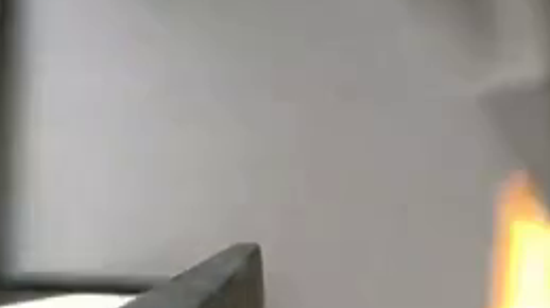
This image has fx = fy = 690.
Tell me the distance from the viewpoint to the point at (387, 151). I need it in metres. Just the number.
0.360

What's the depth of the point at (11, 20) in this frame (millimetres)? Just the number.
610

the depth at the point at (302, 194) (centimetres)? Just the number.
39.0

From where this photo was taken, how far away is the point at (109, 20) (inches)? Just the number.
20.8

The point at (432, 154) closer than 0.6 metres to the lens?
Yes.

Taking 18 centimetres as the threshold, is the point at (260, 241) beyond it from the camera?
Yes.

